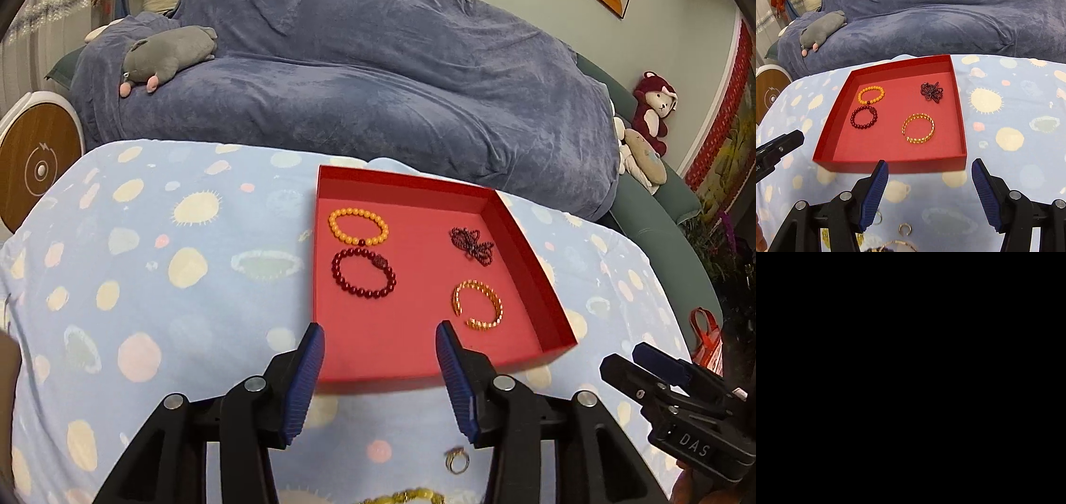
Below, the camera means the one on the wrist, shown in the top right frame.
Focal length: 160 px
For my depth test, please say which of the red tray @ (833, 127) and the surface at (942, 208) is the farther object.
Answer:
red tray @ (833, 127)
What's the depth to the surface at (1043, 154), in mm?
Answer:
195
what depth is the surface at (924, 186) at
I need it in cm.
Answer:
22
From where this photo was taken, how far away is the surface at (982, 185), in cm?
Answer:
9
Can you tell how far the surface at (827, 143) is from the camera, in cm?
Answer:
28
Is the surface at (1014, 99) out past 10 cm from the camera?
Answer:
yes
